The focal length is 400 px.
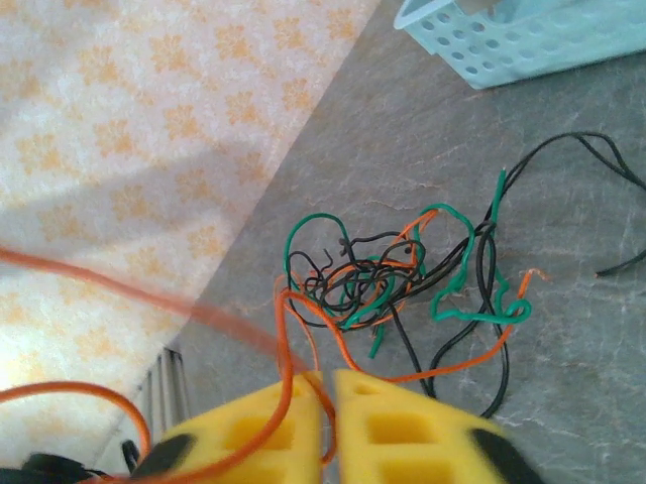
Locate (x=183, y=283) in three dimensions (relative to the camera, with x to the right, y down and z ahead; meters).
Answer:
(-0.230, 0.072, 0.631)

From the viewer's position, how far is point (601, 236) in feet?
0.571

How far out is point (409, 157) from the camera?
1.095ft

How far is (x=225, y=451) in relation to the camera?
2.41 inches

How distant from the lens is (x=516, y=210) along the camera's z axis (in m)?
0.218

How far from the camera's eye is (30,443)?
58.6 centimetres

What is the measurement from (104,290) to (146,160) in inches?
8.04

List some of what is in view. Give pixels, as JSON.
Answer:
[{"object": "cables", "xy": [389, 277]}, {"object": "orange cable", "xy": [284, 331]}]

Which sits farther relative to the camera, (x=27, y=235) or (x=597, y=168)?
(x=27, y=235)

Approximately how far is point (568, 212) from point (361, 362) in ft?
0.487

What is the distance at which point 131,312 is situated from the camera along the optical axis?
0.607 m

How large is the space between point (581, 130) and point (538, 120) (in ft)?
0.108

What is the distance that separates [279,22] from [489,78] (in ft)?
1.466

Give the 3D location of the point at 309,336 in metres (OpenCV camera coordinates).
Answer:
(-0.014, 0.078, 0.315)

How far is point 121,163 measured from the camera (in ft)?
1.841

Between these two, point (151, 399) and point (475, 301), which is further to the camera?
point (151, 399)

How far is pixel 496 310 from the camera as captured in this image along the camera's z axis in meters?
0.191

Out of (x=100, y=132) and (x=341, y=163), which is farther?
(x=100, y=132)
